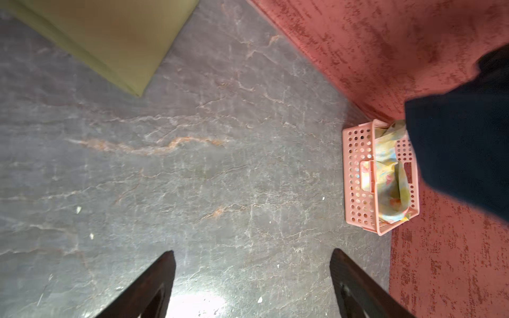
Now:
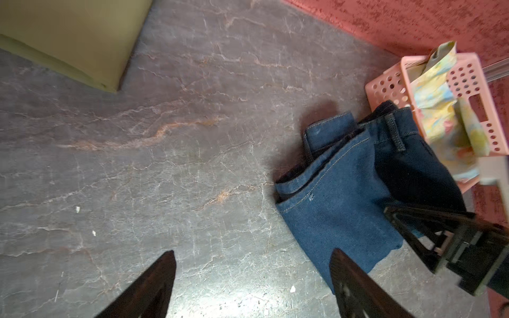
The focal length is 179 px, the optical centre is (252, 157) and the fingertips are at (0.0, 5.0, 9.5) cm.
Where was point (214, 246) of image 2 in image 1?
[203, 258]
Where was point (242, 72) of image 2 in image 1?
[252, 101]
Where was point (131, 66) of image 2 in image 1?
[157, 73]
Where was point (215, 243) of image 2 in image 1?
[204, 255]
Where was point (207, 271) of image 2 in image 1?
[193, 280]
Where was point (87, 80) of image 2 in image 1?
[111, 77]
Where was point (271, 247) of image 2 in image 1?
[249, 262]
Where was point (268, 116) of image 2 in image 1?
[266, 146]
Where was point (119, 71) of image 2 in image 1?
[149, 78]
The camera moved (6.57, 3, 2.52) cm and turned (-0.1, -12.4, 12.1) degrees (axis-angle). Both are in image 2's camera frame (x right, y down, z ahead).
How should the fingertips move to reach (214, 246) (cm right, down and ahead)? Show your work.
In image 1: (203, 258)
Lens distortion: small
Without the rotation = (203, 258) rotated by (0.1, 12.4, -12.1) degrees = (264, 259)
Disparity in x = 264 - 214 = 50 px
Pixels from centre = 264 - 252 = 12 px
Depth = (focal length · move right - pixels from centre · move ahead) / disparity = (179 · 6.57 - 12 · 2.52) / 50 = (1176.03 - 30.24) / 50 = 1145.79 / 50 = 22.9 cm
Right of the camera ≈ -4.9 cm
Down from the camera ≈ 10.7 cm
From the fingertips = (right, down, depth) - fingertips = (-4.9, 10.7, 22.9) - (0.0, 5.0, 9.5) = (-4.9, 5.7, 13.4) cm
Is that point where the fingertips would close? no
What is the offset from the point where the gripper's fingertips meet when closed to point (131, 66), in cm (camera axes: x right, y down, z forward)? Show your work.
In image 1: (157, 73)
Lens distortion: small
Without the rotation = (157, 73) rotated by (0.1, 12.4, -12.1) degrees = (188, 96)
Disparity in x = 188 - 131 = 57 px
Pixels from centre = 188 - 252 = -64 px
Depth = (focal length · move right - pixels from centre · move ahead) / disparity = (179 · 6.57 - (-64) · 2.52) / 57 = (1176.03 - (-161.28)) / 57 = 1337.31 / 57 = 23.5 cm
Right of the camera ≈ -16.0 cm
Down from the camera ≈ -11.2 cm
From the fingertips = (right, down, depth) - fingertips = (-16.0, -11.2, 23.5) - (0.0, 5.0, 9.5) = (-16.0, -16.2, 14.0) cm
Is that point where the fingertips would close? no
